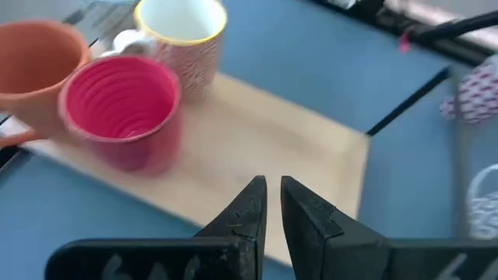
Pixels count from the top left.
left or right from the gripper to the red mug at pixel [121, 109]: Left.
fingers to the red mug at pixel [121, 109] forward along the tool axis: 0.136 m.
